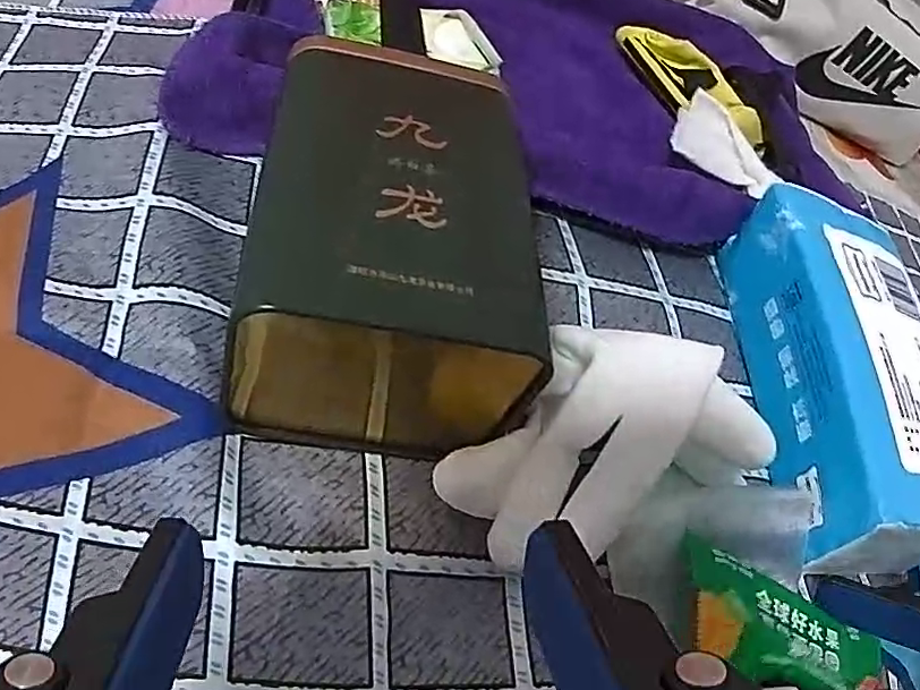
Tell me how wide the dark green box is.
7.5 centimetres
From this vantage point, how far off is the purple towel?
32.3 centimetres
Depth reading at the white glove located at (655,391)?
19.1 centimetres
